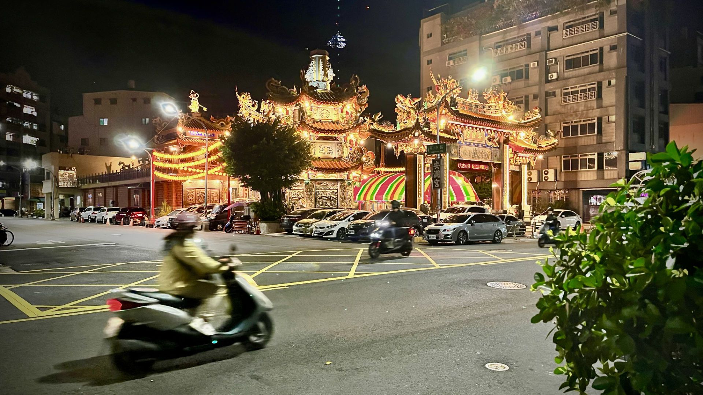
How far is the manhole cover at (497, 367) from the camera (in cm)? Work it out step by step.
Edge pixels: (484, 365), (509, 368)
Physical size ~ 26.2 cm
Apparent size = sqrt((509 - 484)**2 + (368 - 365)**2) = 25 px
Focal length ~ 490 px
Depth = focal length * physical size / apparent size = 490 * 26.2 / 25 = 513.5 cm
